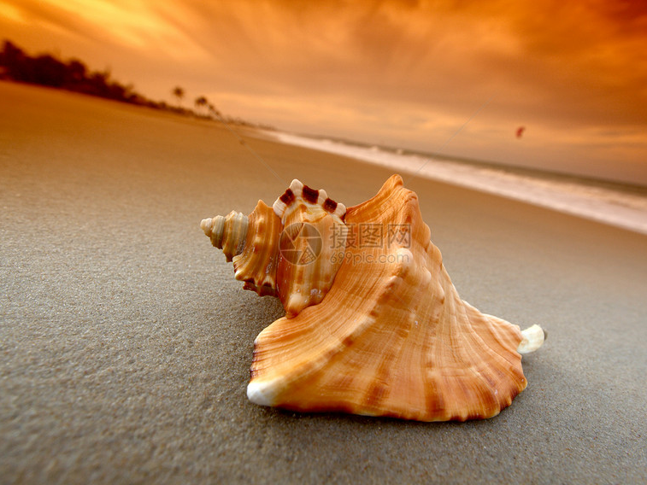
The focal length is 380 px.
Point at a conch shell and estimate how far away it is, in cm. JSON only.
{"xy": [367, 311], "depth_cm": 13.9}
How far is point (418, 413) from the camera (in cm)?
13.2
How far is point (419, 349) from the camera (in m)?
0.142
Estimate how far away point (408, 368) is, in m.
0.138
